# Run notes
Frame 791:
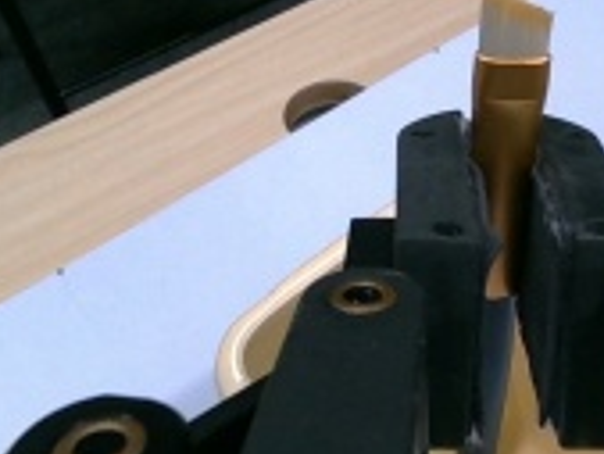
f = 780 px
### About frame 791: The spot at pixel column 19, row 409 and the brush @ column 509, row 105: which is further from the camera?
the spot at pixel column 19, row 409

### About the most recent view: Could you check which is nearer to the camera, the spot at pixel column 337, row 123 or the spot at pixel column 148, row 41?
the spot at pixel column 337, row 123

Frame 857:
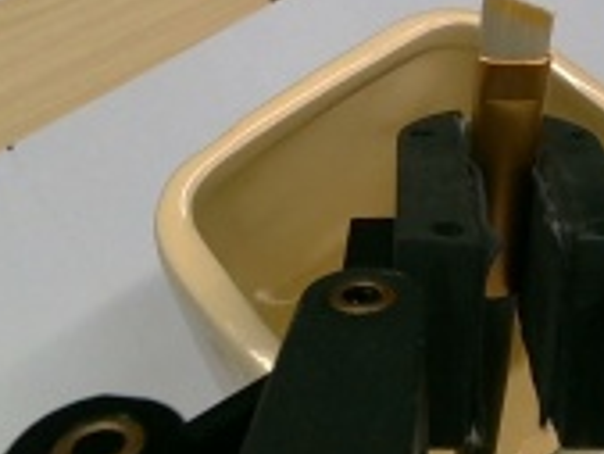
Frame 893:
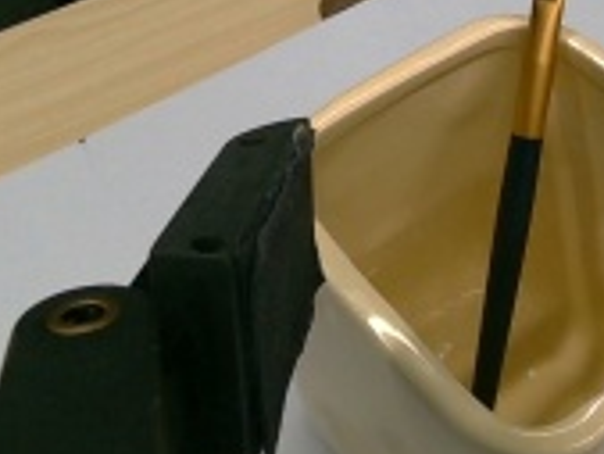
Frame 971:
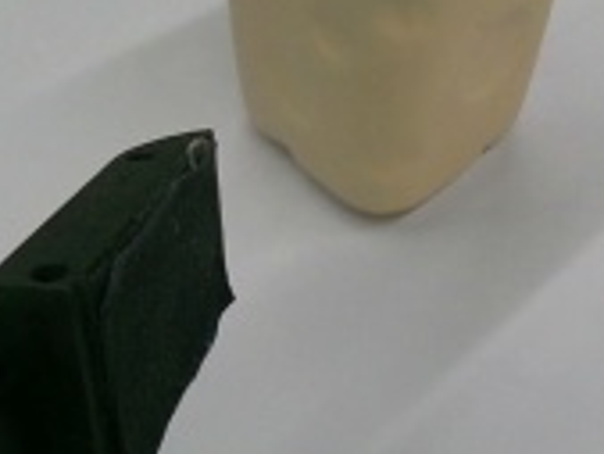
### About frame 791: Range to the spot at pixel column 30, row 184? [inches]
15.1 in

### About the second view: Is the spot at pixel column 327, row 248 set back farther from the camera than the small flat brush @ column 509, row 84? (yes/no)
yes

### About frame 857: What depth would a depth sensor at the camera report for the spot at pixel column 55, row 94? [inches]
12.9 in

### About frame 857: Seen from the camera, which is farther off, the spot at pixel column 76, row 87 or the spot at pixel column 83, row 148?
the spot at pixel column 76, row 87

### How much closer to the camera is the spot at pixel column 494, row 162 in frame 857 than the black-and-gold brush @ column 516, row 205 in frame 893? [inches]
2.1 in

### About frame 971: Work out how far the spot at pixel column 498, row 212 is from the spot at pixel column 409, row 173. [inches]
1.8 in

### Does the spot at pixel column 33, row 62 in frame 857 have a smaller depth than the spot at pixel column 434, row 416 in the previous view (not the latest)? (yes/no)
no

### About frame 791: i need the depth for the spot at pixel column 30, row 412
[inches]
11.4 in

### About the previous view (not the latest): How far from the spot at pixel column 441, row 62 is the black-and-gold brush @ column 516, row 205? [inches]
1.4 in

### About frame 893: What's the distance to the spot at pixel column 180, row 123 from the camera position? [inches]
12.0 in

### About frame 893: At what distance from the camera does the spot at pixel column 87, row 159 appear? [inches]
11.7 in

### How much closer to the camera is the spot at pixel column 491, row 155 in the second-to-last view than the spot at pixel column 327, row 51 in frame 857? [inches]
4.0 in

